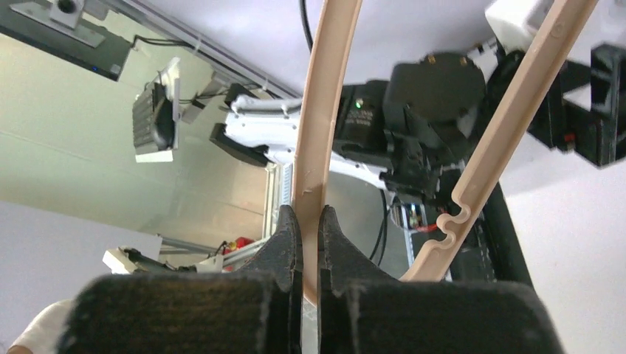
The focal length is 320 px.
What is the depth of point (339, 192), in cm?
72.7
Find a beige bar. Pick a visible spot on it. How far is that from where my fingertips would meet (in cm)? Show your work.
Where the fingertips would meet: pixel (312, 213), depth ≈ 14.9 cm
Beige bar: pixel (483, 169), depth ≈ 14.6 cm
Forward = object depth - fingertip depth = 14.6 - 14.9 = -0.3 cm
Right of the fingertips ≈ 7.9 cm
Down from the fingertips ≈ -2.0 cm
Straight-line distance = sqrt(forward^2 + right^2 + down^2) = sqrt((-0.3)^2 + 7.9^2 + (-2.0)^2) = 8.2 cm
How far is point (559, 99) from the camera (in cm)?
25.2
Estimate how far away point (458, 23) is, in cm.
60.1
